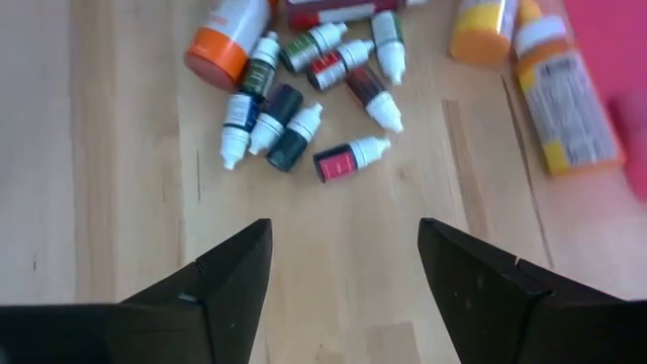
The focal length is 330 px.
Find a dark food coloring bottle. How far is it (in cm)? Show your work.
Pixel: (284, 155)
Endpoints: (275, 167), (319, 104)
Size in pixels = sqrt((319 - 275)^2 + (167 - 104)^2) = 77 px
Actual size ≈ 4.9 cm
Distance from the camera = focal length * actual size / size in pixels = 330 * 4.9 / 77 = 21.0 cm
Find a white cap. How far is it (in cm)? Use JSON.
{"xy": [542, 30], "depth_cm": 19.8}
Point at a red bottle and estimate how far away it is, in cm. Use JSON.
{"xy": [304, 15], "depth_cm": 21.8}
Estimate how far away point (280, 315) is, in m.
0.20
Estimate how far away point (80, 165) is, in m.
0.22
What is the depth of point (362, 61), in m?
0.21
